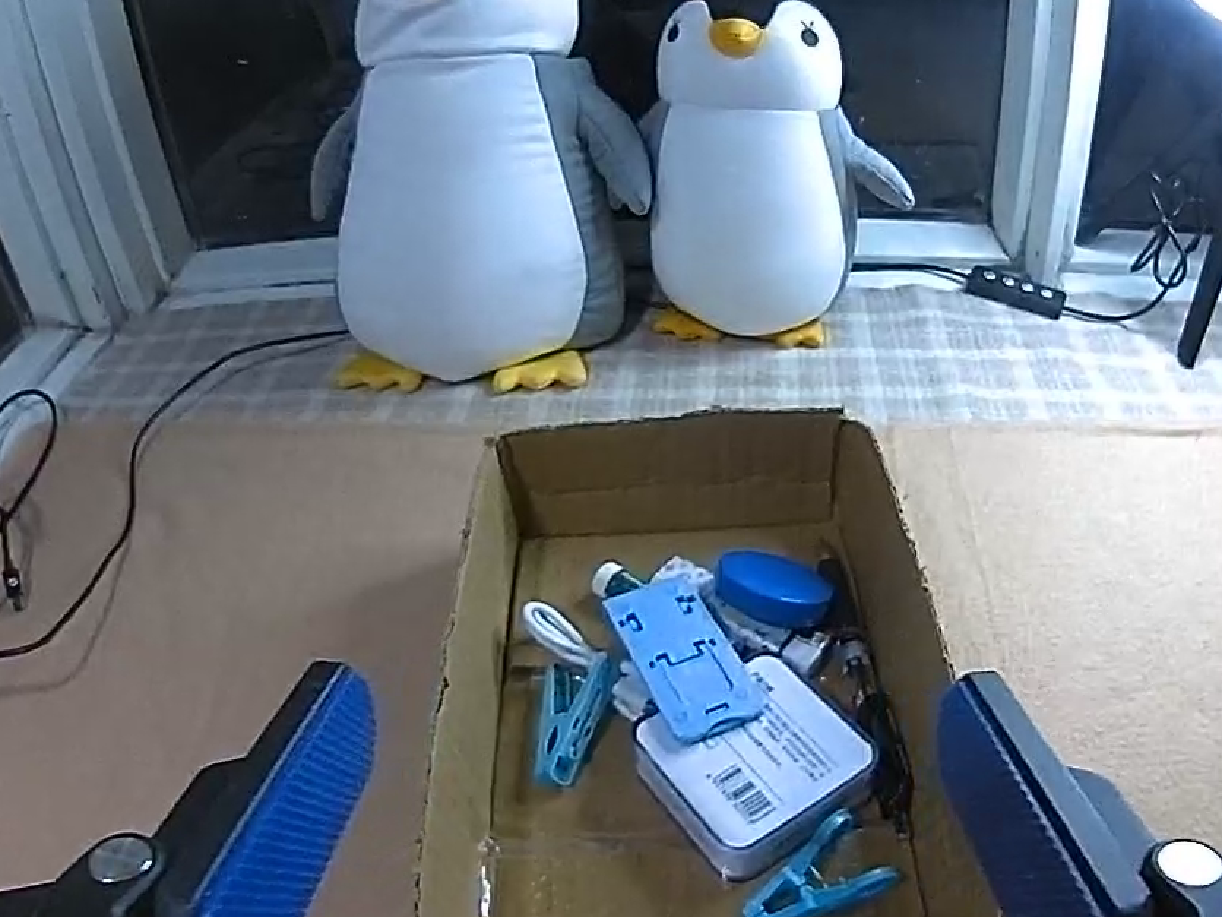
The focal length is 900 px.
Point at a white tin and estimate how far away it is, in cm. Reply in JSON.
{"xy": [768, 772], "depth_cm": 29.4}
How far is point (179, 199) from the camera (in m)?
0.651
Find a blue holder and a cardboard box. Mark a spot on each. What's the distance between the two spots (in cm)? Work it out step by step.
Blue holder: pixel (673, 655), depth ≈ 33.5 cm
Cardboard box: pixel (477, 604), depth ≈ 34.7 cm
Offset across the image ≈ 7.9 cm
Depth offset = 34.7 - 33.5 = 1.2 cm
Total distance = √(offset across the image² + depth offset²) = √(7.9² + 1.2²) = 8.0 cm
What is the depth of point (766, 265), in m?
0.511
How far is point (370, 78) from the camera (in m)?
0.473
